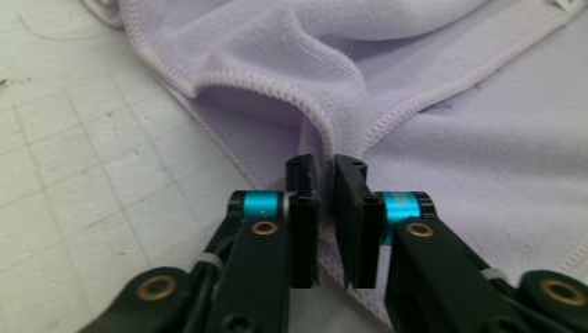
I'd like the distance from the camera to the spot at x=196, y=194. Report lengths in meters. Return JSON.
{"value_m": 0.112}
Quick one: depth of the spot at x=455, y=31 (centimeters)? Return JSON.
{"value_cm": 18.6}
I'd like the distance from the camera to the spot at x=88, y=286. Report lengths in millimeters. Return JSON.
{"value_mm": 91}
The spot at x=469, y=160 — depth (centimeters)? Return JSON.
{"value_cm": 11.7}
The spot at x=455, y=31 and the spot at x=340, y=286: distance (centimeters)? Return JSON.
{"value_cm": 17.6}
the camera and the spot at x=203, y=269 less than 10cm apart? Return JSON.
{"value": true}
